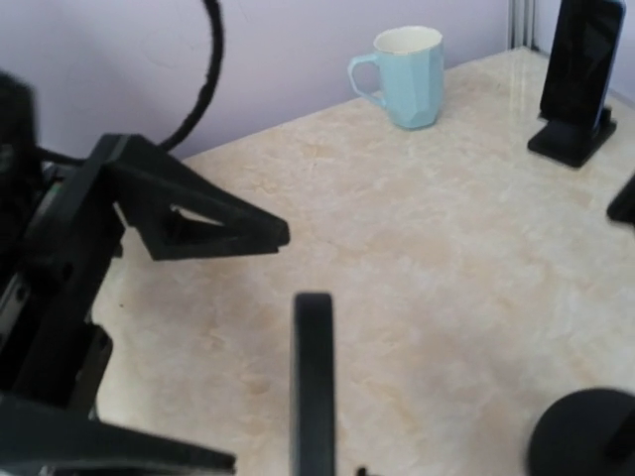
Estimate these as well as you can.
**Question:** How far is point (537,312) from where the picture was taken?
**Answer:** 15.8 inches

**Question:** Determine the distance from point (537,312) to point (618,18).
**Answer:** 12.1 inches

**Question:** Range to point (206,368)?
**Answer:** 16.6 inches

